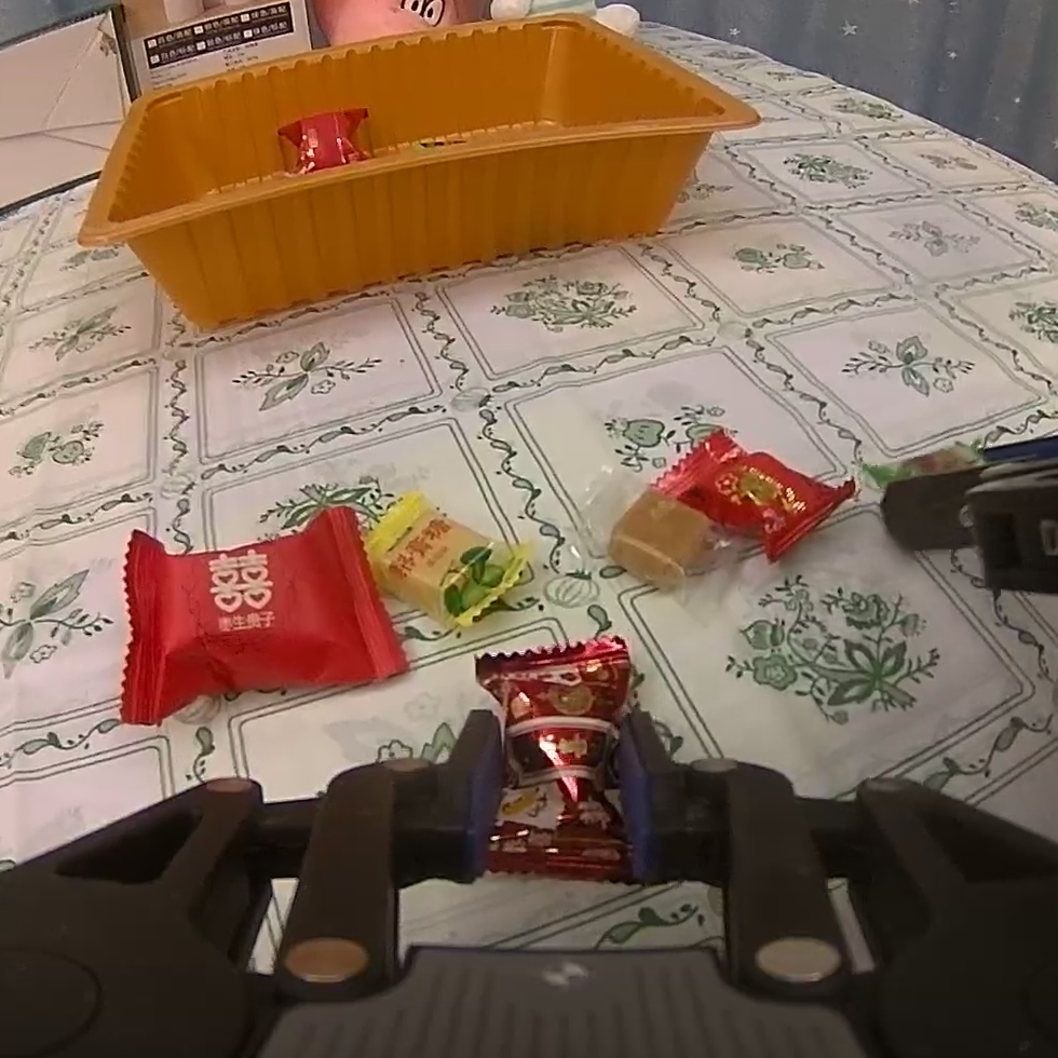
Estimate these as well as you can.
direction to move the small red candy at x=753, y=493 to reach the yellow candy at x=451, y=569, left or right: left
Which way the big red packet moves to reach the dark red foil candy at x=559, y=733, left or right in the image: right.
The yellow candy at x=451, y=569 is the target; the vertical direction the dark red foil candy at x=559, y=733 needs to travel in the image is up.
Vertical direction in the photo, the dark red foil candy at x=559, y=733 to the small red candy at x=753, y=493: up.
